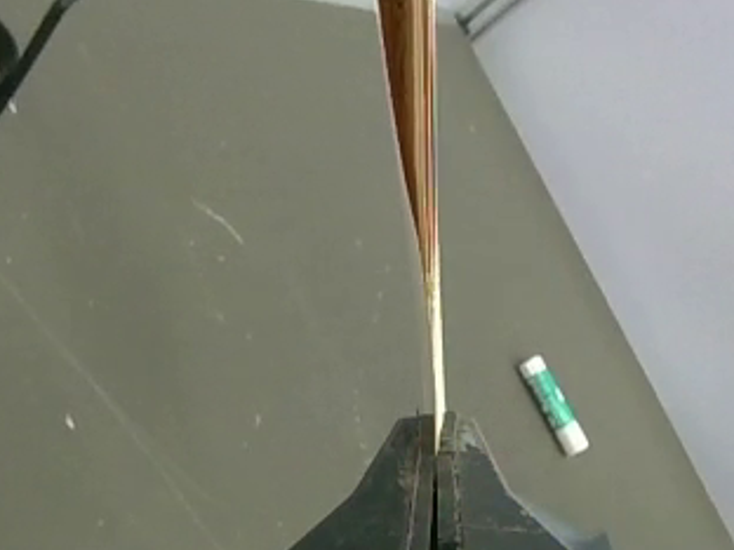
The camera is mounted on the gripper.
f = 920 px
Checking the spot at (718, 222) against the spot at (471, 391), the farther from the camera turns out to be the spot at (718, 222).
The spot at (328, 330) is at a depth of 23.9 inches.
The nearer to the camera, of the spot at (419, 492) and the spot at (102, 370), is the spot at (419, 492).
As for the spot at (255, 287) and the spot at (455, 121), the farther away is the spot at (455, 121).
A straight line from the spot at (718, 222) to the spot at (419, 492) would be 33.5 inches long.
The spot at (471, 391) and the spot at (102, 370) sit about 11.5 inches from each other.
